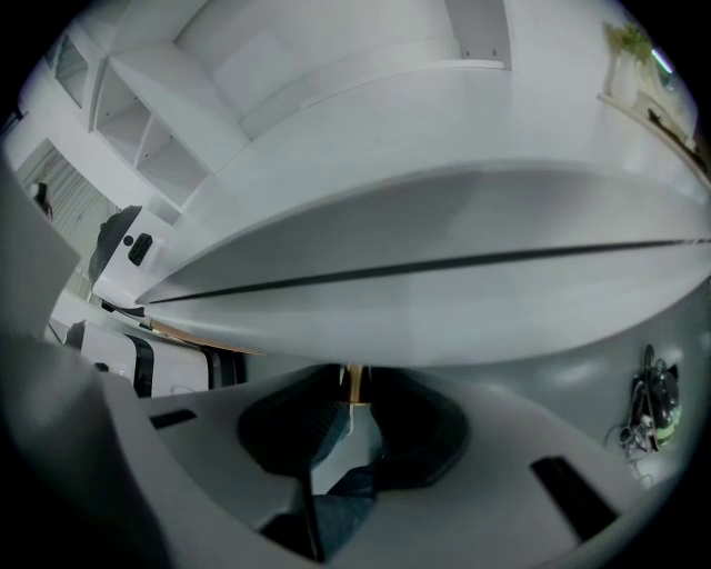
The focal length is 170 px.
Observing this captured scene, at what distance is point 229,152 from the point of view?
0.35 meters

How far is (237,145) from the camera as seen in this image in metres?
0.37

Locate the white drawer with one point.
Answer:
(467, 317)
